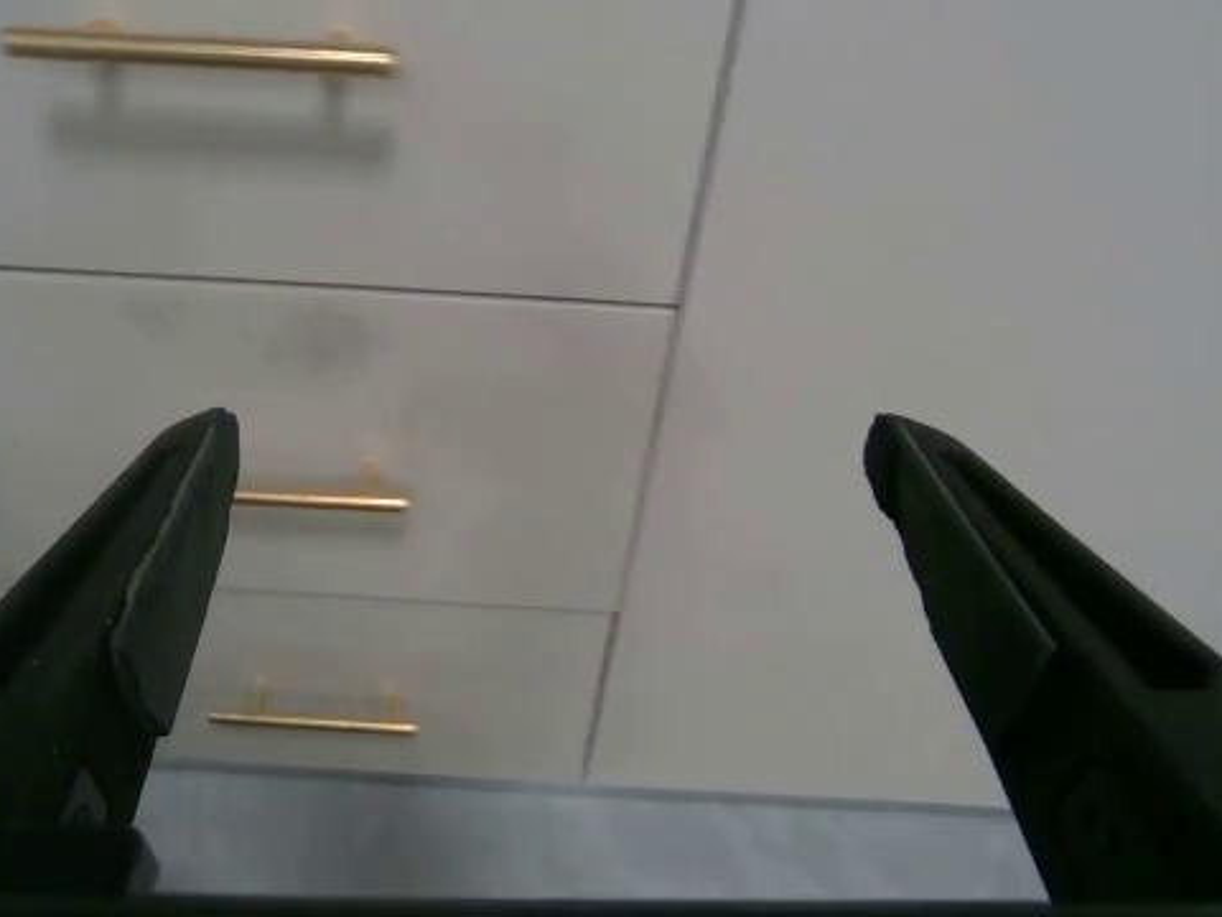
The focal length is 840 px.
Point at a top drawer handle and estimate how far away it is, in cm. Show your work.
Pixel: (352, 59)
Edges: (3, 40), (397, 60)
Span in the image = √((397 − 3)² + (60 − 40)²) = 395 px
Physical span ≈ 14.3 cm
Distance from the camera = focal length × physical span ÷ span in the image = 840 × 14.3 ÷ 395 = 30.4 cm
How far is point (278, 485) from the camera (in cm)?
48.4
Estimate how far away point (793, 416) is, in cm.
44.3
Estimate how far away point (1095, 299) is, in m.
0.388
